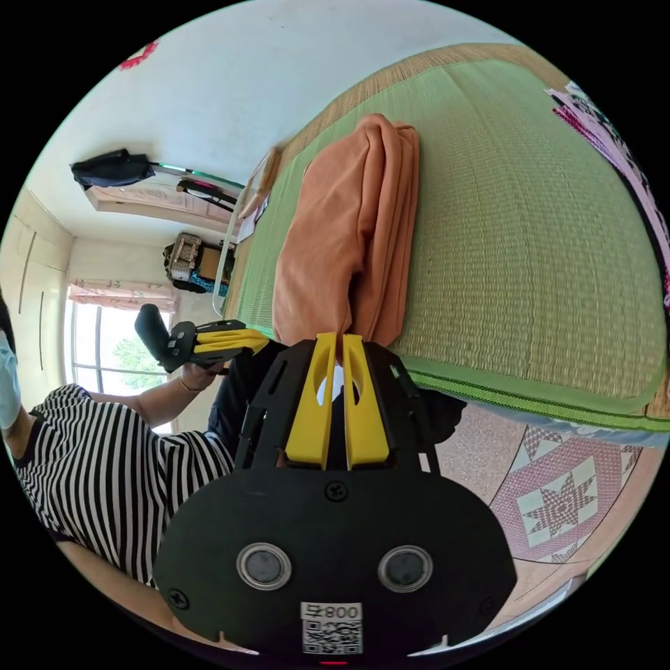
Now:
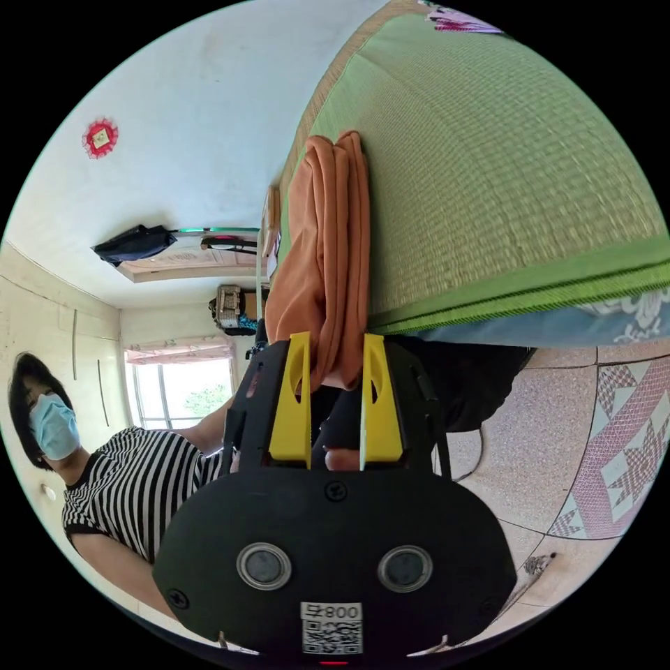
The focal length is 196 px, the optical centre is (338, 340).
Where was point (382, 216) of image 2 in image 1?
[419, 260]
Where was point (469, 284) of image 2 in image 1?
[482, 371]
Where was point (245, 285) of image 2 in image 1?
[207, 238]
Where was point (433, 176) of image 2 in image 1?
[487, 258]
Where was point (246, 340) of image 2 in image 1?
[192, 296]
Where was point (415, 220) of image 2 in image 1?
[454, 288]
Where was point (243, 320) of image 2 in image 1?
[195, 276]
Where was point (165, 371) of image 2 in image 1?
[103, 314]
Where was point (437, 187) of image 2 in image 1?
[487, 271]
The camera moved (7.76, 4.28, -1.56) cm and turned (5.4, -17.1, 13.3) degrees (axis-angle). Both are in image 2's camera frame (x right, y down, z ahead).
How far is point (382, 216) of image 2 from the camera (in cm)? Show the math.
In image 1: (419, 260)
Lens distortion: too large to triangulate
Estimated depth ≈ 19.6 cm
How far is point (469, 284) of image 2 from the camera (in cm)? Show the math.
In image 1: (482, 371)
Lens distortion: too large to triangulate
Estimated depth ≈ 11.6 cm
